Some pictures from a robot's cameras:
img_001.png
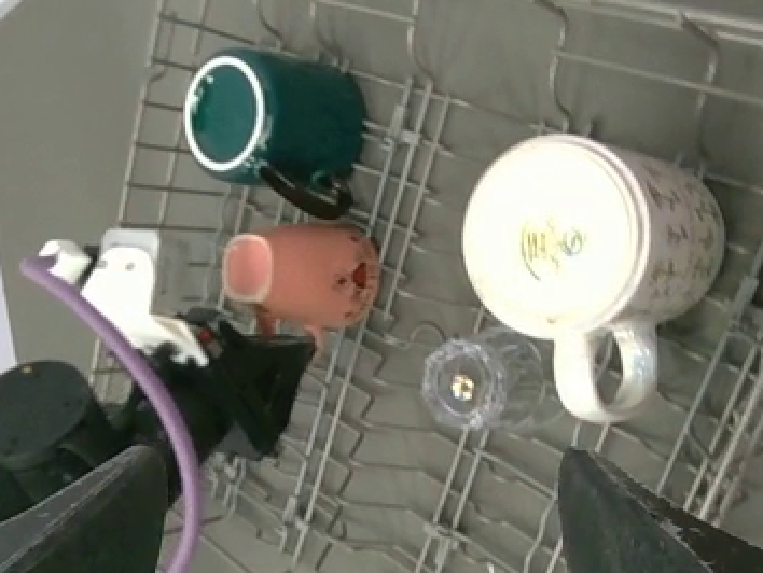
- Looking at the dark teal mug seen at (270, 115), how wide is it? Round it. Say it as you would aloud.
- Eight centimetres
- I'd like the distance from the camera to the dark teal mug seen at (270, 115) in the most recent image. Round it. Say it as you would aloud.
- Fifty-one centimetres
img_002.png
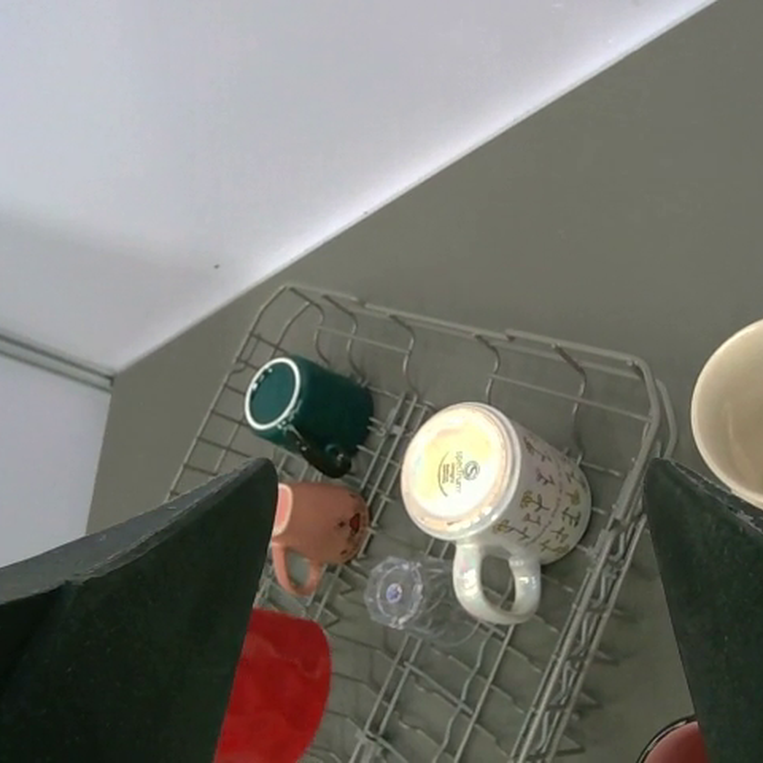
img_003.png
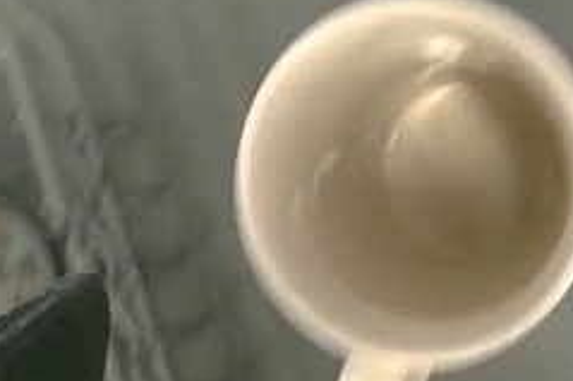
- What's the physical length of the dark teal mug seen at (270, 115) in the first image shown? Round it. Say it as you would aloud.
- Twelve centimetres
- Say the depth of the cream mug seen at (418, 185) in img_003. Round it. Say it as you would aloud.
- Thirty-seven centimetres
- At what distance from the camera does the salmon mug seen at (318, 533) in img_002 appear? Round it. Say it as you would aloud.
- Fifty-two centimetres
